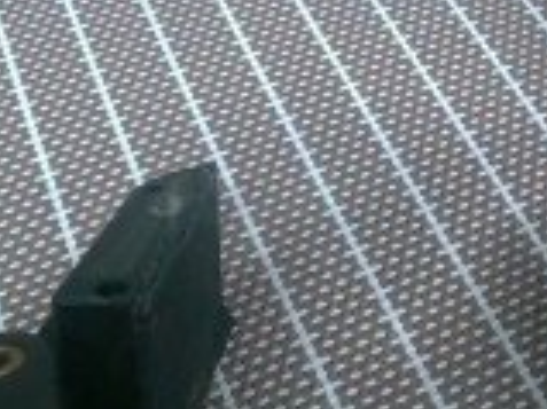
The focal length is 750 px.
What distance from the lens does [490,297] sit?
0.106 meters

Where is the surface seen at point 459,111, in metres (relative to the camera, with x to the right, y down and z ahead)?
(0.031, -0.016, 0.123)

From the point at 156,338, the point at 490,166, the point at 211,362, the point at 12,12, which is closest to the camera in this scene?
the point at 156,338

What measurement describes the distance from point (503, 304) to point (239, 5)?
7.2 centimetres

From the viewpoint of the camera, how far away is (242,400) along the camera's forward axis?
102 mm

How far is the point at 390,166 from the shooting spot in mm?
118

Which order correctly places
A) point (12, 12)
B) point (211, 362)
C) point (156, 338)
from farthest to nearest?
1. point (12, 12)
2. point (211, 362)
3. point (156, 338)

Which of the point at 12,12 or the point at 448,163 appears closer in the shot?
the point at 448,163

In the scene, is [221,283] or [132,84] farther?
[132,84]

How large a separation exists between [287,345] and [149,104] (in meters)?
0.048

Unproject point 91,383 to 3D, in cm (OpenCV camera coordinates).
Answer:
(-1.7, 1.6, 7.0)

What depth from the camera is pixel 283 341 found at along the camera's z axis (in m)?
0.105

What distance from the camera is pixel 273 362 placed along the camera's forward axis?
104mm

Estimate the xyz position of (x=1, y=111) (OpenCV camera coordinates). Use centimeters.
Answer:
(-4.5, -1.5, 12.8)

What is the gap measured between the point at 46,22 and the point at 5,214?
0.039 metres

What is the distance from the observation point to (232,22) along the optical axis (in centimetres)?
13.5

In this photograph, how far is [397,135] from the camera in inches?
4.78

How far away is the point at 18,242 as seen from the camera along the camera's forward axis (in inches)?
4.56

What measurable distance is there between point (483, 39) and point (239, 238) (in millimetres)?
57

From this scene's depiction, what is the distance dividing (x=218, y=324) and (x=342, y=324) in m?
0.018

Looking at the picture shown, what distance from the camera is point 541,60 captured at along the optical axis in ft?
0.418

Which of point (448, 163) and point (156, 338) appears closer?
point (156, 338)
